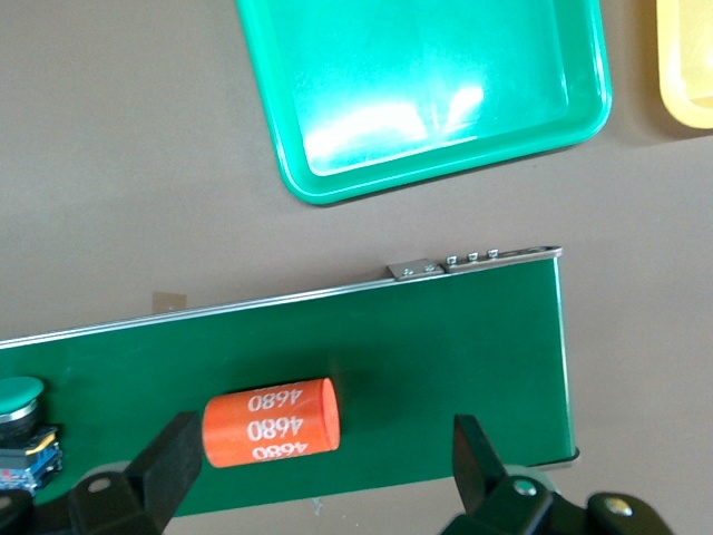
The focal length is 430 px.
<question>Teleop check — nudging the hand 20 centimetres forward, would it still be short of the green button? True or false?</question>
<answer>False.</answer>
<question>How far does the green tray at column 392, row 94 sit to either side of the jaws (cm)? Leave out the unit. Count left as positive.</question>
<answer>-3.9</answer>
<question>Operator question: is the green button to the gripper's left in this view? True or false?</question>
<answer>True.</answer>
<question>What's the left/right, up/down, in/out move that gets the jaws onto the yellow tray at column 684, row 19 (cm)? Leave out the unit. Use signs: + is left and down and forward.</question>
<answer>(-25.9, -22.9, +18.6)</answer>
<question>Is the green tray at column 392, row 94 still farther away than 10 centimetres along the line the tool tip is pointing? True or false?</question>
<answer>True.</answer>
